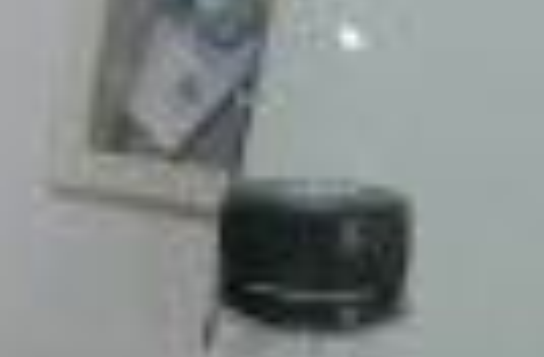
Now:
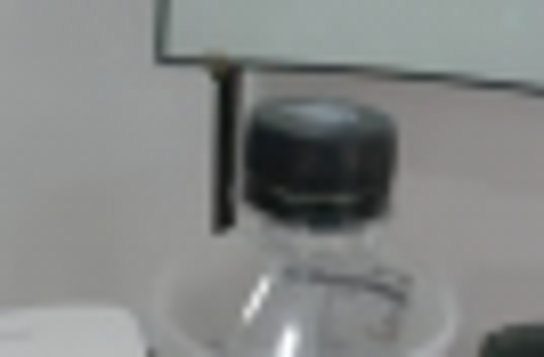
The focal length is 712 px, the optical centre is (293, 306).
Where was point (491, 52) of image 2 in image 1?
out of view
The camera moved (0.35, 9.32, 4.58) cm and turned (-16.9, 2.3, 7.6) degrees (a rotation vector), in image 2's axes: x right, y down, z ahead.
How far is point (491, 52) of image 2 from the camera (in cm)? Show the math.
Same point in image 1: out of view, so can't triangulate
Depth: about 59.2 cm
